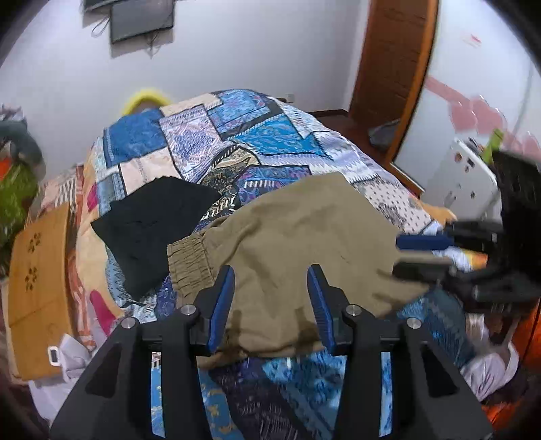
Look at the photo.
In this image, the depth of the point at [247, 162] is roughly 398 millimetres.
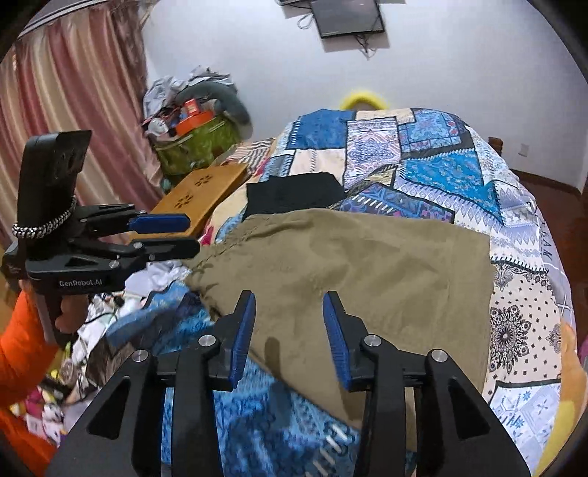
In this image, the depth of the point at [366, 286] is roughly 198 millimetres.
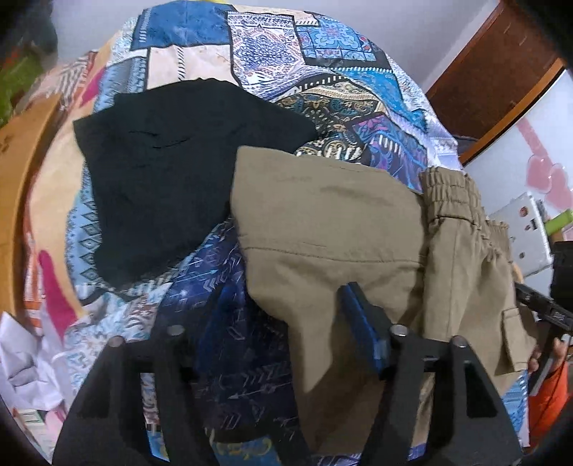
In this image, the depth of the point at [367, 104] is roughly 226 millimetres.
